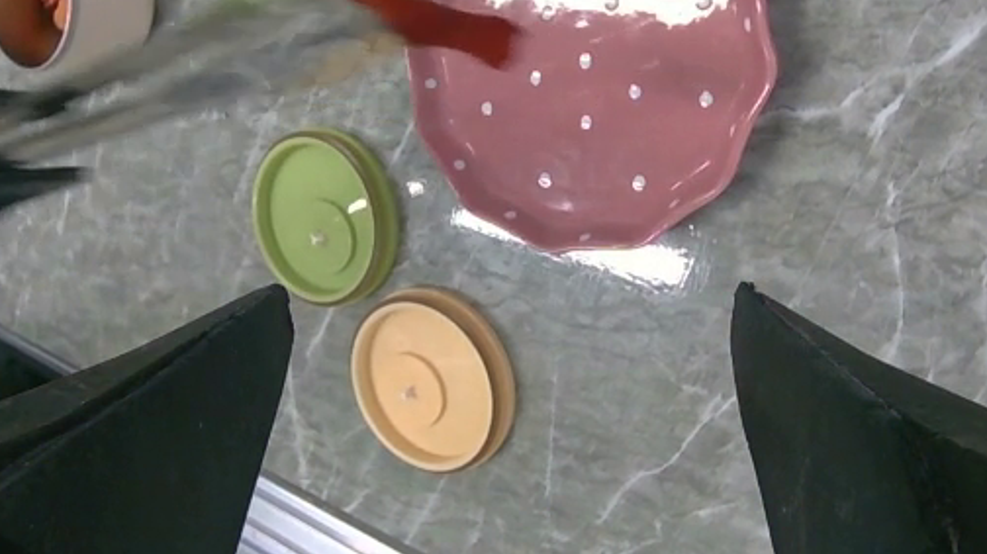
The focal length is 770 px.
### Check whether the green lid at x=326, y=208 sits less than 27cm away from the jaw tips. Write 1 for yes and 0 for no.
0

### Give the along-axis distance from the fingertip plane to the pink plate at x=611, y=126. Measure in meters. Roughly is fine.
0.19m

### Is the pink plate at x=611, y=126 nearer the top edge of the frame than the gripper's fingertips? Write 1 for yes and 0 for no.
1

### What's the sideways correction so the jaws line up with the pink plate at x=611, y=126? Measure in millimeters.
right 42mm

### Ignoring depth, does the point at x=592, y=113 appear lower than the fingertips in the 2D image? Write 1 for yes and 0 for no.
0

